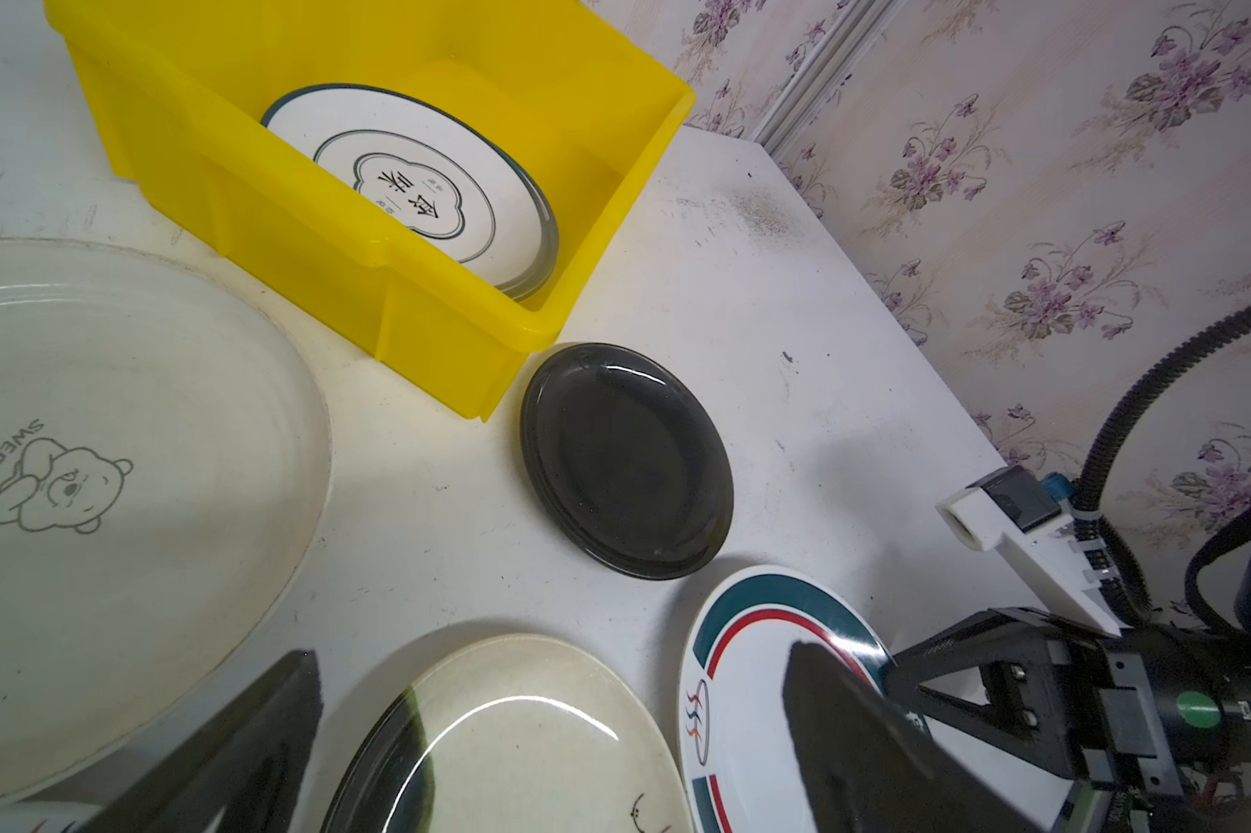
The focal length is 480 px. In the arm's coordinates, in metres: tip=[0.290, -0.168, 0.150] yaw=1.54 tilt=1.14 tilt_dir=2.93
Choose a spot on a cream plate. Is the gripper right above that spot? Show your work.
Cream plate: pixel (521, 742)
Going straight down, the gripper lands at: (427, 731)
Gap right in the picture ≈ 0.042 m
Gap up in the picture ≈ -0.003 m
Picture right, in the arm's axes = (cos(yaw), sin(yaw)) = (cos(1.54), sin(1.54)) = (0.031, 1.000)
Picture up, in the arm's axes = (-sin(yaw), cos(yaw)) = (-1.000, 0.031)
Move = gap right × picture right + gap up × picture up = 0.042 × (0.031, 1.000) + (-0.003) × (-1.000, 0.031) = (0.004, 0.042) m
New position = tip + move = (0.290, -0.168) + (0.004, 0.042) = (0.294, -0.126) m
Distance to move = √(0.004² + 0.042²) = 0.042 m
Lined up (within 0.02 m)? 0.042 ≥ 0.02, so no
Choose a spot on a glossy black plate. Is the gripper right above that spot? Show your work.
Glossy black plate: pixel (625, 460)
Going straight down, the gripper lands at: (427, 731)
Gap right in the picture ≈ 0.107 m
Gap up in the picture ≈ 0.140 m
Picture right, in the arm's axes = (cos(yaw), sin(yaw)) = (cos(1.54), sin(1.54)) = (0.031, 1.000)
Picture up, in the arm's axes = (-sin(yaw), cos(yaw)) = (-1.000, 0.031)
Move = gap right × picture right + gap up × picture up = 0.107 × (0.031, 1.000) + 0.140 × (-1.000, 0.031) = (-0.137, 0.111) m
New position = tip + move = (0.290, -0.168) + (-0.137, 0.111) = (0.153, -0.057) m
Distance to move = √((-0.137)² + 0.111²) = 0.176 m
Lined up (within 0.02 m)? 0.176 ≥ 0.02, so no
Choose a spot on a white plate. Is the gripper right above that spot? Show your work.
White plate: pixel (402, 151)
Going straight down, the gripper lands at: (427, 731)
Gap right in the picture ≈ -0.072 m
Gap up in the picture ≈ 0.318 m
Picture right, in the arm's axes = (cos(yaw), sin(yaw)) = (cos(1.54), sin(1.54)) = (0.031, 1.000)
Picture up, in the arm's axes = (-sin(yaw), cos(yaw)) = (-1.000, 0.031)
Move = gap right × picture right + gap up × picture up = -0.072 × (0.031, 1.000) + 0.318 × (-1.000, 0.031) = (-0.320, -0.062) m
New position = tip + move = (0.290, -0.168) + (-0.320, -0.062) = (-0.030, -0.230) m
Distance to move = √((-0.320)² + (-0.062)²) = 0.326 m
Lined up (within 0.02 m)? 0.326 ≥ 0.02, so no
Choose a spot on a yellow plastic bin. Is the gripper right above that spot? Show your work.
Yellow plastic bin: pixel (188, 50)
Going straight down, the gripper lands at: (427, 731)
Gap right in the picture ≈ -0.174 m
Gap up in the picture ≈ 0.264 m
Picture right, in the arm's axes = (cos(yaw), sin(yaw)) = (cos(1.54), sin(1.54)) = (0.031, 1.000)
Picture up, in the arm's axes = (-sin(yaw), cos(yaw)) = (-1.000, 0.031)
Move = gap right × picture right + gap up × picture up = -0.174 × (0.031, 1.000) + 0.264 × (-1.000, 0.031) = (-0.269, -0.166) m
New position = tip + move = (0.290, -0.168) + (-0.269, -0.166) = (0.021, -0.334) m
Distance to move = √((-0.269)² + (-0.166)²) = 0.316 m
Lined up (within 0.02 m)? 0.316 ≥ 0.02, so no
